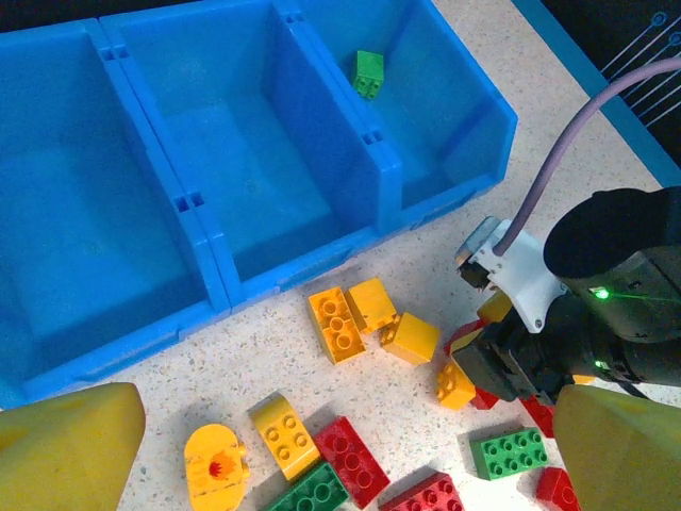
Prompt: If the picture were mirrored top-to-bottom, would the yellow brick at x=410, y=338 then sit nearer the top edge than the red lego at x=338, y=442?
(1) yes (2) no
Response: 2

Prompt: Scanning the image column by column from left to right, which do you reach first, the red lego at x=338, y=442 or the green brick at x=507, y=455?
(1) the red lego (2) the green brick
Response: 1

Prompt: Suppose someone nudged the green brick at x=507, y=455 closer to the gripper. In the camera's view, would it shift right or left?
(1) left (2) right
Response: 1

